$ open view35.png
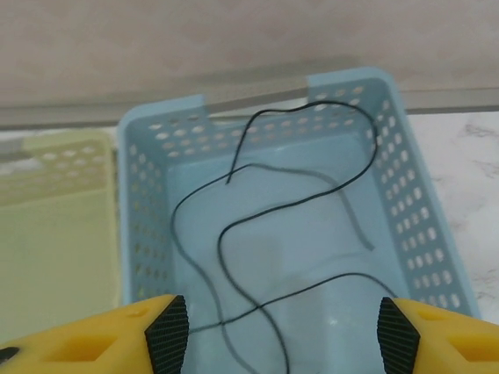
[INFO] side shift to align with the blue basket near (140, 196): Left 10.6 cm.
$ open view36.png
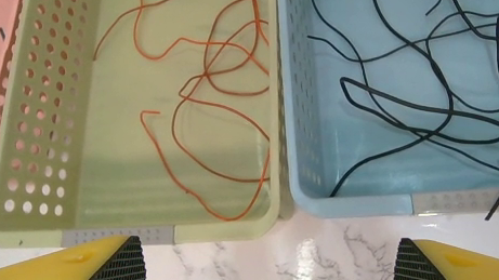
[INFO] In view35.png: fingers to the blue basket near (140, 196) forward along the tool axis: 15.8 cm.
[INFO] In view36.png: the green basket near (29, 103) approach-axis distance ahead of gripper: 23.0 cm.
